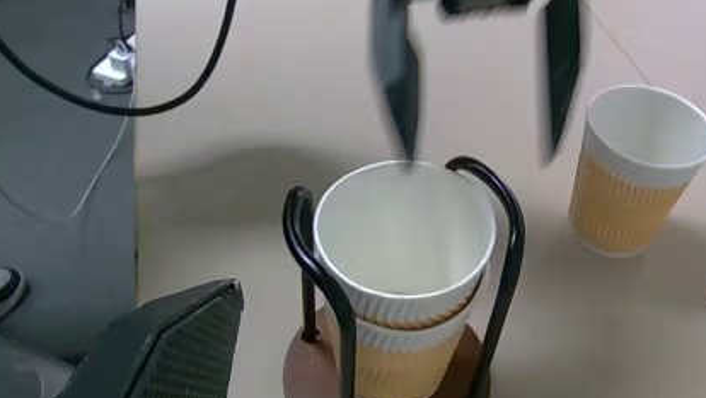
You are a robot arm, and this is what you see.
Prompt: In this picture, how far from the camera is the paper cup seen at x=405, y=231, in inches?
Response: I'd say 12 inches.

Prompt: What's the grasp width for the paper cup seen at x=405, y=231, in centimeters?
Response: That'd be about 7 centimeters.

